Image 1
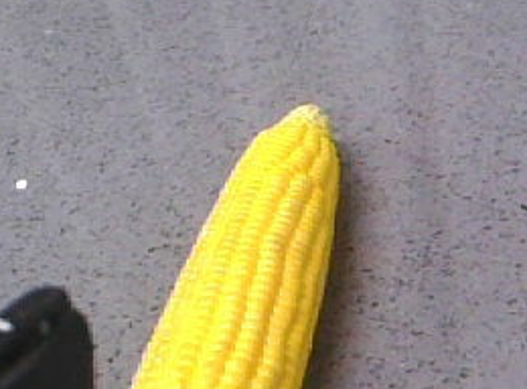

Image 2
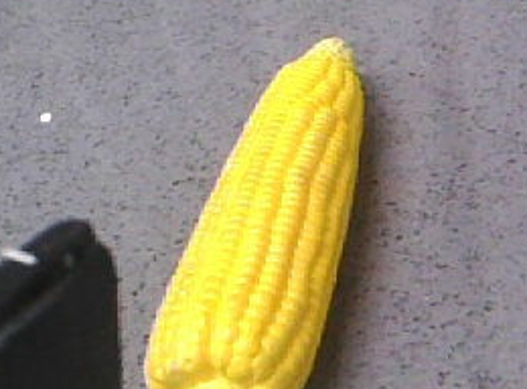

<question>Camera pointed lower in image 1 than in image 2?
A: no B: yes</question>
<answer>A: no</answer>
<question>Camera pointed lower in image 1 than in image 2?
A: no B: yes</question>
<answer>A: no</answer>
